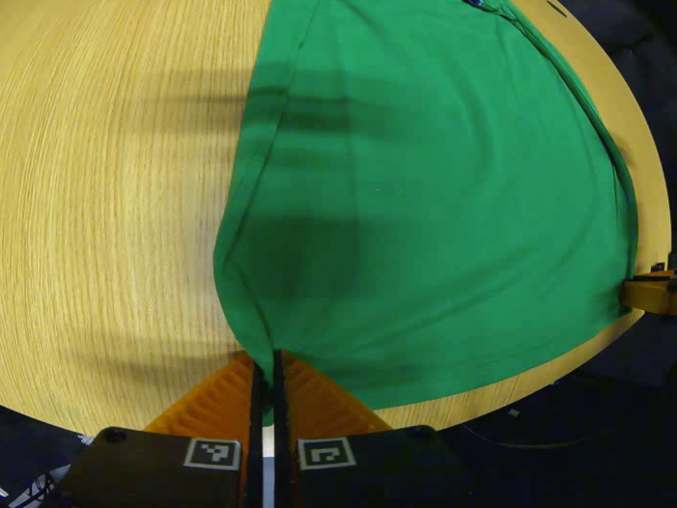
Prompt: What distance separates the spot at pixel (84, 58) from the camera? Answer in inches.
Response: 4.9 in

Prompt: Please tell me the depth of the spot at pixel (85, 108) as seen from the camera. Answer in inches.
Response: 5.0 in

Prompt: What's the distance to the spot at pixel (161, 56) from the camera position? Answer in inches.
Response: 5.4 in

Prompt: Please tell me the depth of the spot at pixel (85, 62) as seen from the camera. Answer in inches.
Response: 5.0 in

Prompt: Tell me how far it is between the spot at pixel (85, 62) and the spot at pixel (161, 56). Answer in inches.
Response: 2.8 in

